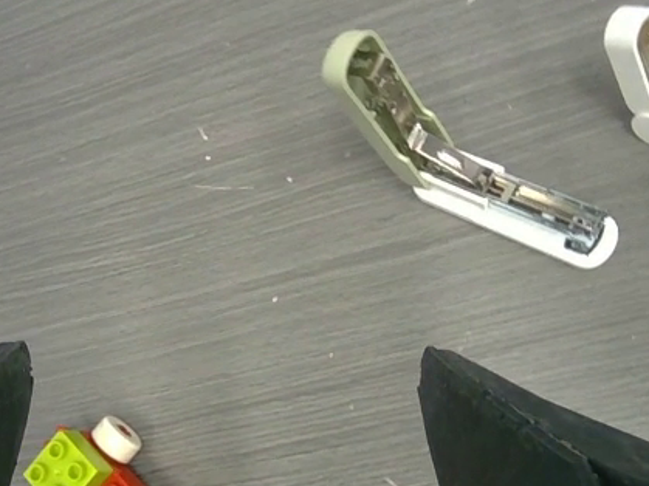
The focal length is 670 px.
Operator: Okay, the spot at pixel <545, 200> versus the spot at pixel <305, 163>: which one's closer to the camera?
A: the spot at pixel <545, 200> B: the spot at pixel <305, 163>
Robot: A: the spot at pixel <545, 200>
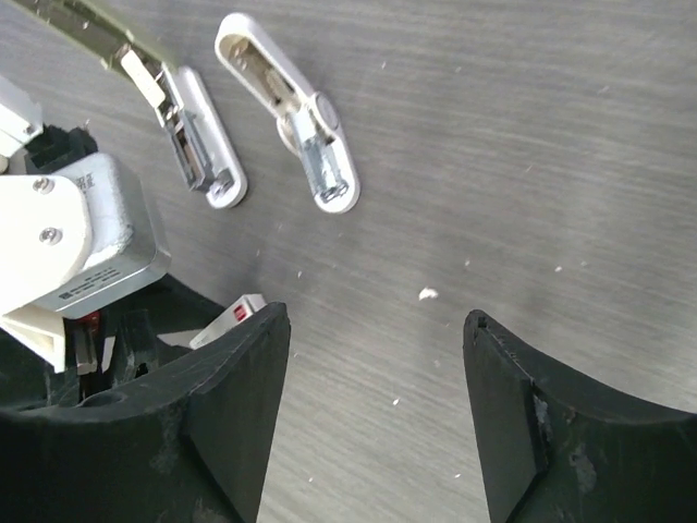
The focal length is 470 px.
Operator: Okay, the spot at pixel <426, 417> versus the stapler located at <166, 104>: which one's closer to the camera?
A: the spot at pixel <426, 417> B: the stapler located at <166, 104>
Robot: A: the spot at pixel <426, 417>
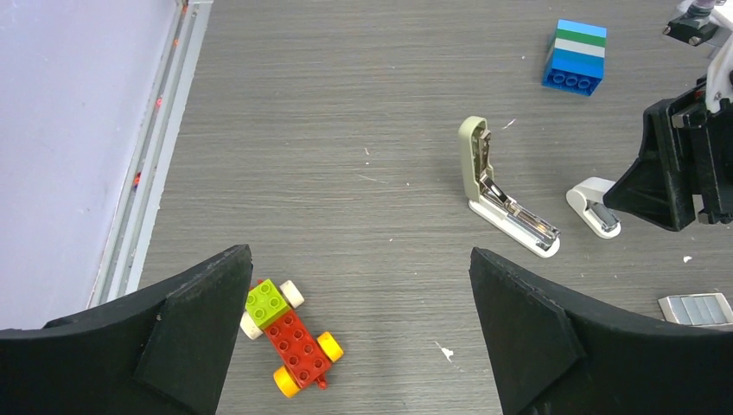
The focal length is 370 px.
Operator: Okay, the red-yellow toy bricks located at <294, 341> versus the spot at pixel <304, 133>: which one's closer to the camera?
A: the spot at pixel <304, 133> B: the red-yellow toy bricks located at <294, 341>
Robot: B: the red-yellow toy bricks located at <294, 341>
